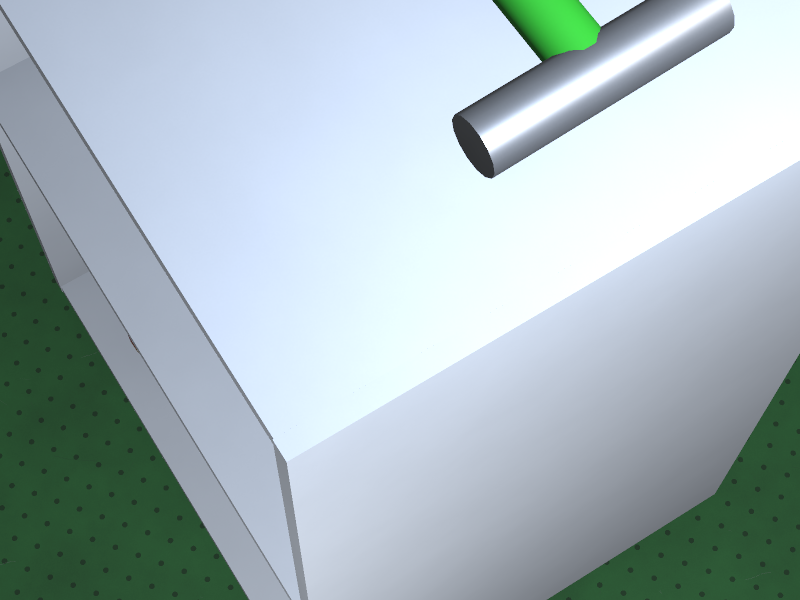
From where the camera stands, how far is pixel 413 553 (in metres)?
0.853

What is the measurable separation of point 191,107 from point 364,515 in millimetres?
186

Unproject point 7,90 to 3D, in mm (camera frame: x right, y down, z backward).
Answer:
(-219, -117, -1004)

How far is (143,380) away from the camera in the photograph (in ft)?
4.086

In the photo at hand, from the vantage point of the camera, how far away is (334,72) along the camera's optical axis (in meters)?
0.680

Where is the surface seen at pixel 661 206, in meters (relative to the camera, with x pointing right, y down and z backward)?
(0.096, -0.034, -0.660)

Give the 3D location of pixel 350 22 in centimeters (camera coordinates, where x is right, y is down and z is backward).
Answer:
(-1.9, -10.6, -68.8)

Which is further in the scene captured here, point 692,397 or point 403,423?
point 692,397

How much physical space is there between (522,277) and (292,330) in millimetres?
85

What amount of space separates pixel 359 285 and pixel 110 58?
0.133m

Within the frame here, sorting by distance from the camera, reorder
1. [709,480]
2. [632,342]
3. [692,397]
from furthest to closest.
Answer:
[709,480]
[692,397]
[632,342]

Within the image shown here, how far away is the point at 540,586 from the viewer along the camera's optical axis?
1140 mm

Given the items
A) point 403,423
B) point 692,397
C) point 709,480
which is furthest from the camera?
point 709,480

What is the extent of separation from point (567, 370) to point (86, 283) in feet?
2.020

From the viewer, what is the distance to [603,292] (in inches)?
26.23

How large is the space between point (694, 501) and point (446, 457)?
1.659 feet

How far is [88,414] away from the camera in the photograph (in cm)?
124.5

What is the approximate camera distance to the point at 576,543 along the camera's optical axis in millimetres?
1083

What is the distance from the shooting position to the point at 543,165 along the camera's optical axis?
666mm

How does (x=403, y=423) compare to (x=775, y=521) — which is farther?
(x=775, y=521)

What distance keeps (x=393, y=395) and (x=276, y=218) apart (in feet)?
0.265

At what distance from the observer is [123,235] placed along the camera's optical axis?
38.20 inches
